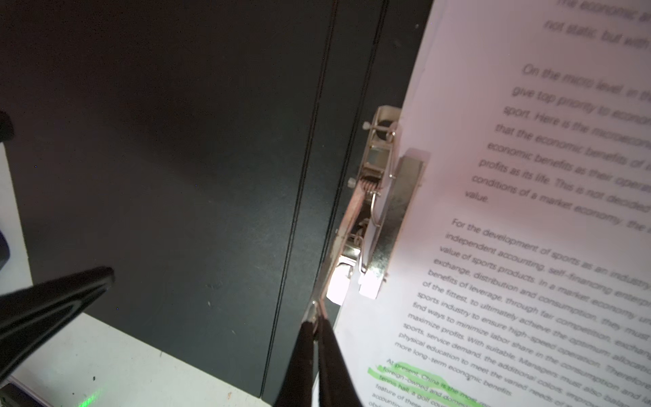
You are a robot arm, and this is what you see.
**Question:** Now determine: the spot at pixel x=91, y=249 or the files at x=528, y=246, which is farther from the camera?
**Answer:** Between the spot at pixel x=91, y=249 and the files at x=528, y=246, the one lying at greater depth is the spot at pixel x=91, y=249.

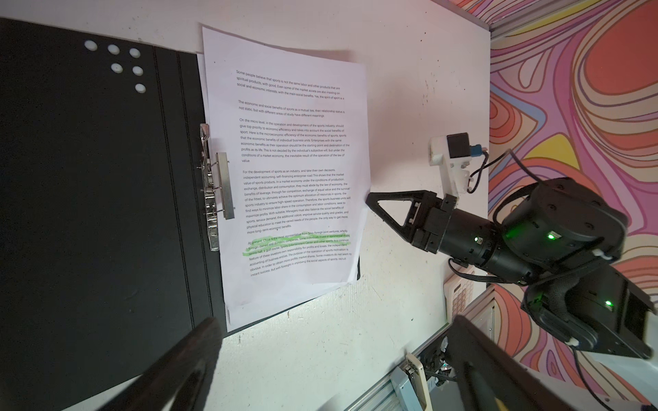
**Question:** Now determine: the metal clip at x=215, y=184 or the spot at pixel x=325, y=75, which is farther from the camera?
**Answer:** Between the metal clip at x=215, y=184 and the spot at pixel x=325, y=75, the one lying at greater depth is the spot at pixel x=325, y=75.

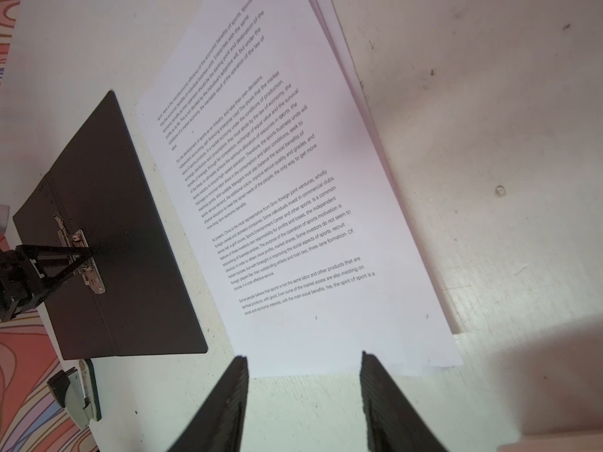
**Question:** Now determine: the spot at pixel x=425, y=339 or the files at x=285, y=196, which is farther from the camera?
**Answer:** Between the spot at pixel x=425, y=339 and the files at x=285, y=196, the one lying at greater depth is the files at x=285, y=196.

